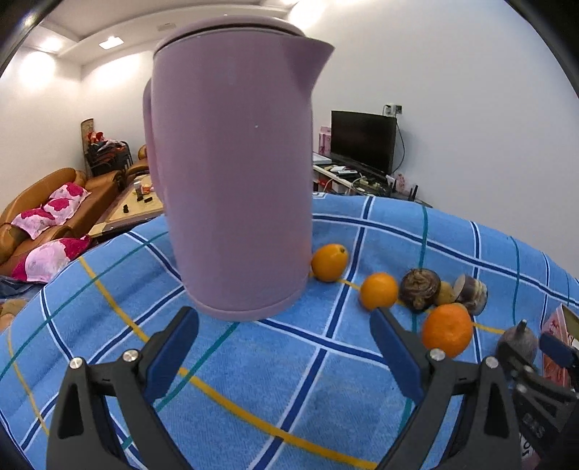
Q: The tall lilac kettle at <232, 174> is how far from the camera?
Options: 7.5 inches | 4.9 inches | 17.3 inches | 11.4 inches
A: 4.9 inches
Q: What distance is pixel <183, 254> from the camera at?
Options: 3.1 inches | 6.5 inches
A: 6.5 inches
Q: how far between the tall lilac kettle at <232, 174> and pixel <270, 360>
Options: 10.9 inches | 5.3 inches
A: 5.3 inches
